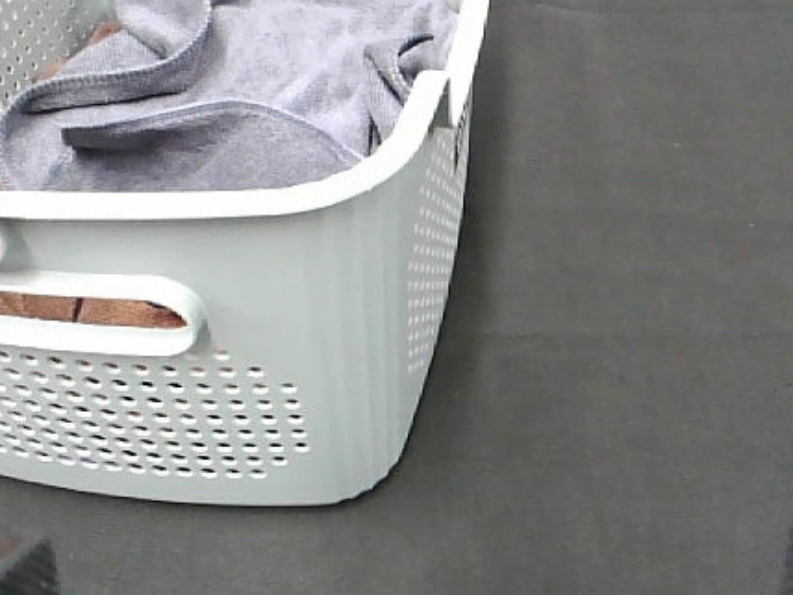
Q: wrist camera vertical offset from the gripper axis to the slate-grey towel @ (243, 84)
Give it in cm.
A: 2.9 centimeters up
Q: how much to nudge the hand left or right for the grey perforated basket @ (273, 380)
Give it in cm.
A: 4.9 centimeters left
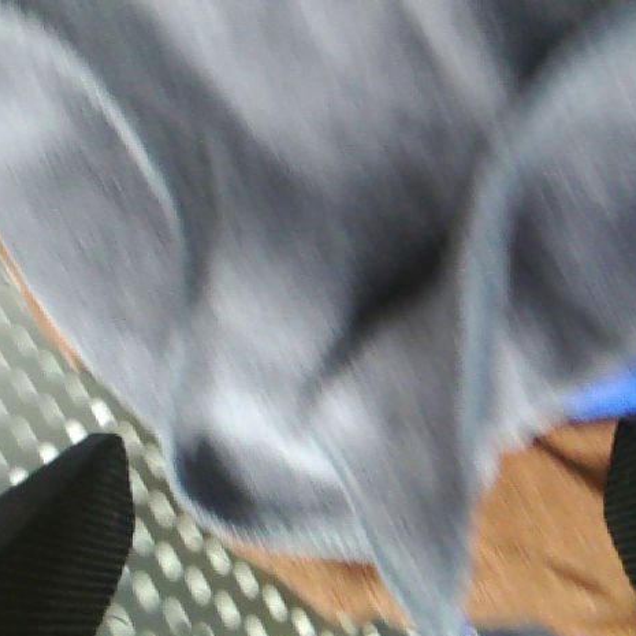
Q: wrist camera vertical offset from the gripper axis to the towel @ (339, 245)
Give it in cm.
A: 3.2 centimeters up
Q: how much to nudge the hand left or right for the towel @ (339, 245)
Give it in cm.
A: 0.5 centimeters left
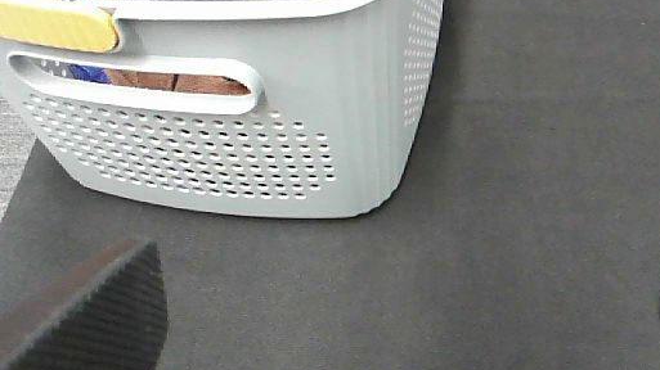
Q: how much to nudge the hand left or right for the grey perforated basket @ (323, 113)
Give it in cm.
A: 4.0 centimeters left
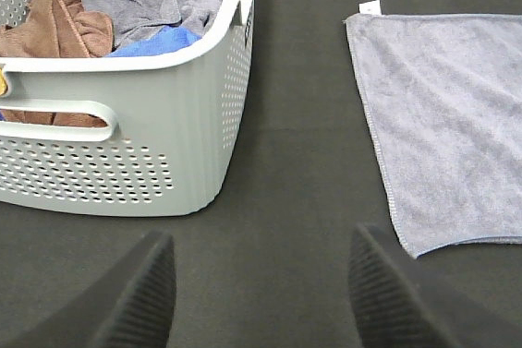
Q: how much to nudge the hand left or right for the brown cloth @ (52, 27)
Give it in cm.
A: 20.9 centimeters left
